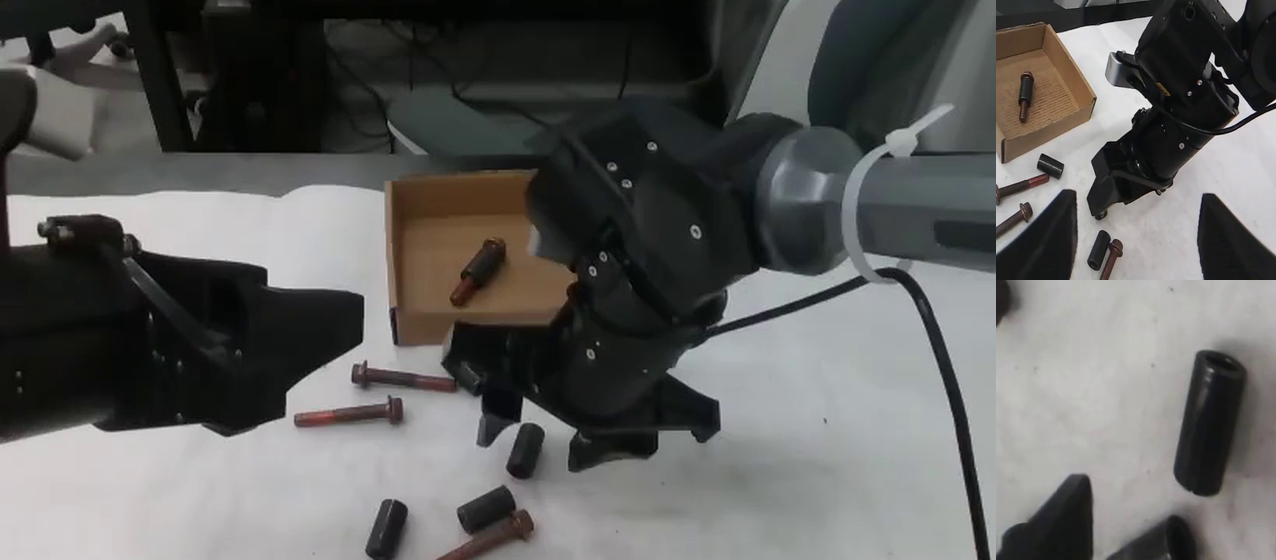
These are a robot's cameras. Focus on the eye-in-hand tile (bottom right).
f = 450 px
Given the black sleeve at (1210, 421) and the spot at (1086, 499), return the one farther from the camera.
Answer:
the black sleeve at (1210, 421)
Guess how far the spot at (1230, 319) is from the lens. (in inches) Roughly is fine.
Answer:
about 5 inches
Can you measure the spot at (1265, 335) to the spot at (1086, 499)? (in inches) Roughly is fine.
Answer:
about 3 inches
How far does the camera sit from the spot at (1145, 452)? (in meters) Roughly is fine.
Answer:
about 0.17 meters
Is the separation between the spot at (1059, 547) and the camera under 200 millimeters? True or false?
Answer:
true
